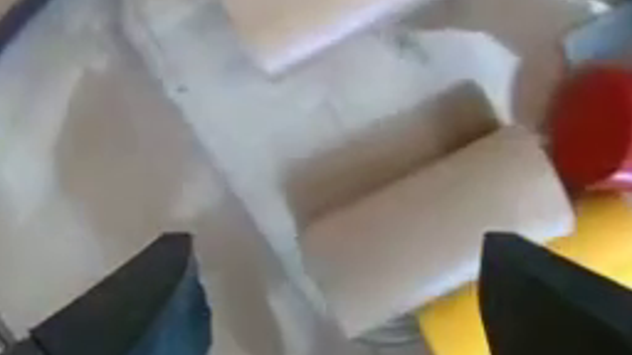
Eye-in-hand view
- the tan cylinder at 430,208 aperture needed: 3.0 centimetres.
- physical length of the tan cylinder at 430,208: 6.4 centimetres.
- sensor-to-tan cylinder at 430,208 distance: 19.9 centimetres.
